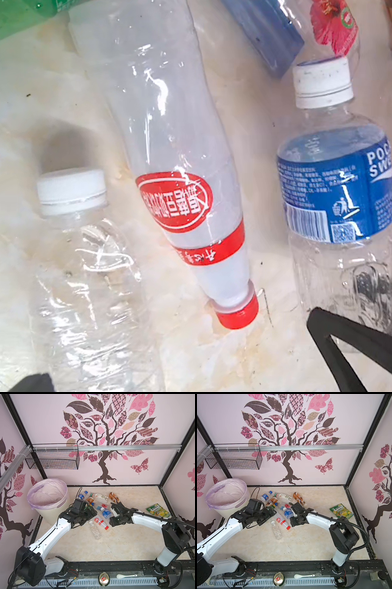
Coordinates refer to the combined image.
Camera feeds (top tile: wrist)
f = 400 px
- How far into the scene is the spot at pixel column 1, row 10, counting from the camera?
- 16.2 centimeters or so.
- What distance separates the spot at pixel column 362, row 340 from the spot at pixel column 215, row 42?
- Somewhere around 19.1 centimeters.
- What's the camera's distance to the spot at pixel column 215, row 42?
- Somewhere near 25.9 centimeters.
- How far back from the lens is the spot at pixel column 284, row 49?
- Depth: 24.4 centimeters.
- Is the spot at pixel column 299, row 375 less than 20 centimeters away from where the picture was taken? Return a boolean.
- false
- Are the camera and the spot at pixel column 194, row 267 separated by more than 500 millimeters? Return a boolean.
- false
